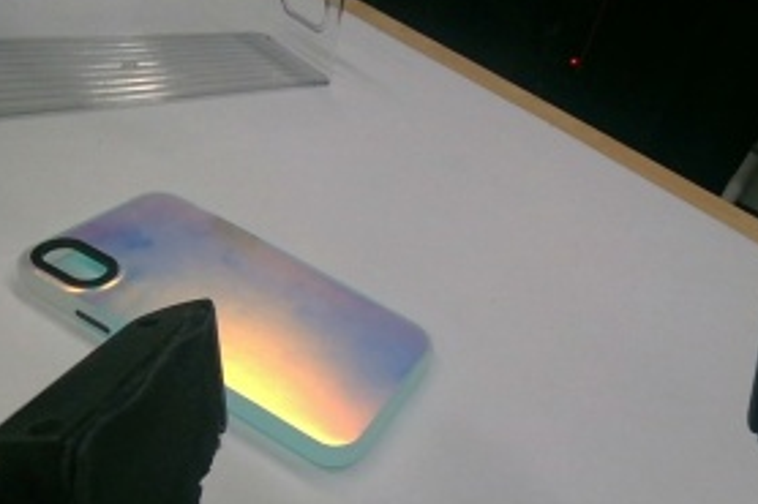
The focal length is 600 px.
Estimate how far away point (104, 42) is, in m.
0.382
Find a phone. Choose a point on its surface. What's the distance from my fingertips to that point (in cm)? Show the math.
Where the fingertips would meet: pixel (479, 320), depth: about 11.2 cm
Phone: pixel (238, 314), depth: about 21.7 cm
Forward = object depth - fingertip depth = 21.7 - 11.2 = 10.5 cm
Right of the fingertips: about -8.0 cm
Down from the fingertips: about 0.4 cm
Straight-line distance = sqrt(forward^2 + right^2 + down^2) = sqrt(10.5^2 + (-8.0)^2 + 0.4^2) = 13.2 cm
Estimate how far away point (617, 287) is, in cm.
31.8
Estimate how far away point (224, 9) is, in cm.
43.5
